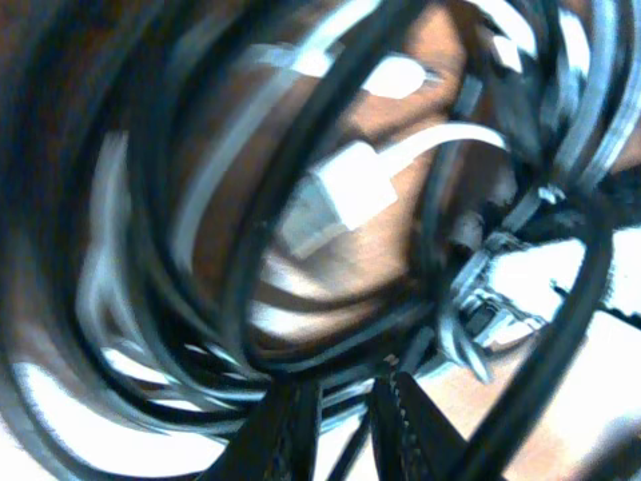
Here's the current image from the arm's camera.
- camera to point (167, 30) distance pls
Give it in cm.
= 6.9
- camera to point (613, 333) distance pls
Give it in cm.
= 10.2
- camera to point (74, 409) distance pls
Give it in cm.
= 9.1
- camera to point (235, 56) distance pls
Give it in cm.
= 7.6
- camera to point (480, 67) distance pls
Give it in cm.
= 10.6
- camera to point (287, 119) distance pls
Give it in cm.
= 8.6
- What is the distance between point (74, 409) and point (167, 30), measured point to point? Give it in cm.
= 7.7
